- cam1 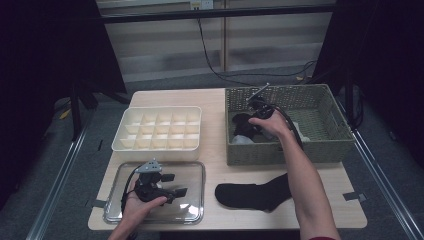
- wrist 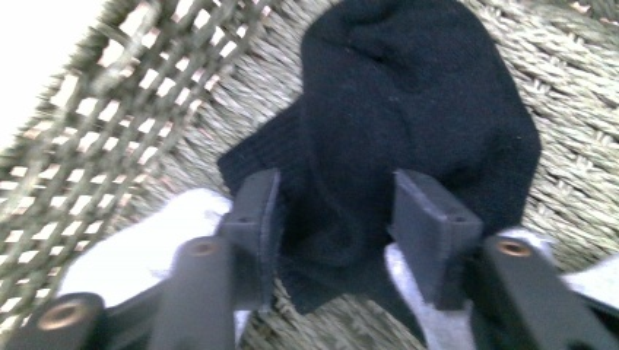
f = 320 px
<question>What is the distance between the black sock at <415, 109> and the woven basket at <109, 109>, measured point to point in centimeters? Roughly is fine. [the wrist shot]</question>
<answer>10 cm.</answer>
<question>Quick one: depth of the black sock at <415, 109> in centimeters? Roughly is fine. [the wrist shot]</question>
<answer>10 cm.</answer>
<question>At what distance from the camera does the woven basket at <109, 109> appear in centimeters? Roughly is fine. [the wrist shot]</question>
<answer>10 cm.</answer>
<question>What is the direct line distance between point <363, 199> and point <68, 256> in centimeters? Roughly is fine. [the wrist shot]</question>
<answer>13 cm.</answer>
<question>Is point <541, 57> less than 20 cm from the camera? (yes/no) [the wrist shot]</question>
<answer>Yes.</answer>
